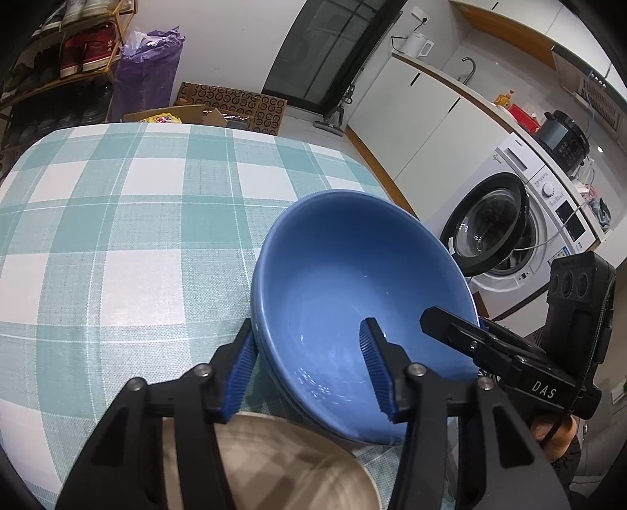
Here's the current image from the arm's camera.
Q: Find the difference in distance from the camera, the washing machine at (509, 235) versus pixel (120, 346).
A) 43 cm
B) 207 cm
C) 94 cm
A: A)
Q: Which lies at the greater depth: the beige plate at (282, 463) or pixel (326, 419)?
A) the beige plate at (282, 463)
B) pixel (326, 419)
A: A)
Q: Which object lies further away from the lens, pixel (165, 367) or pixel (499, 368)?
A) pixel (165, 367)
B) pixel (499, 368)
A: A)
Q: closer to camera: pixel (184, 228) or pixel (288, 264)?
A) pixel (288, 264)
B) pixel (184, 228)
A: A)
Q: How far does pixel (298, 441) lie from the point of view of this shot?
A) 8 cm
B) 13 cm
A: B)
